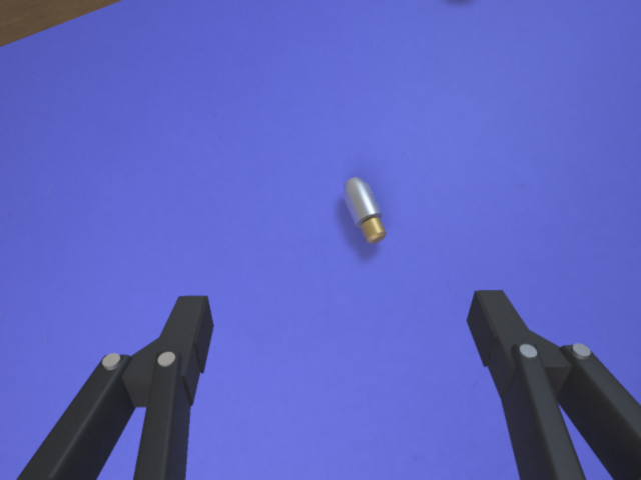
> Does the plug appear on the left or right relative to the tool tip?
Right.
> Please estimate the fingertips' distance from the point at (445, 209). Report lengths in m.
0.167 metres.
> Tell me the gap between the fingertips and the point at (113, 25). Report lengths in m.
0.328 metres.
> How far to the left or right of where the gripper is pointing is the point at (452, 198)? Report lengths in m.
0.084 metres to the right.
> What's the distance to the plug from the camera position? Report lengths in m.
0.277 metres.
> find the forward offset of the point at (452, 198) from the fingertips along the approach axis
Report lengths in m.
0.145 metres.
